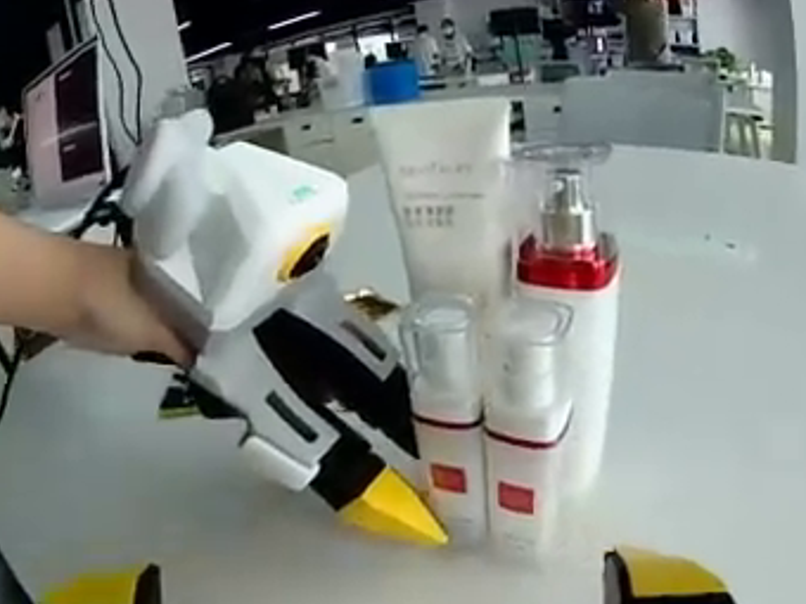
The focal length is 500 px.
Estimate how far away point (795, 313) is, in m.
0.317
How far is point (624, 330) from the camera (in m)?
0.349
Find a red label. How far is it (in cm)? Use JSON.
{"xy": [515, 498], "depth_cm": 18.2}
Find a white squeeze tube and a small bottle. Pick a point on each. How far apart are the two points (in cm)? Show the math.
White squeeze tube: at (442, 145), depth ≈ 18.4 cm
Small bottle: at (442, 320), depth ≈ 16.9 cm
Offset across the image ≈ 7.0 cm
Depth offset = 18.4 − 16.9 = 1.5 cm
Distance = √(offset across the image² + depth offset²) = √(7.0² + 1.5²) = 7.2 cm
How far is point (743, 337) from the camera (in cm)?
31.0
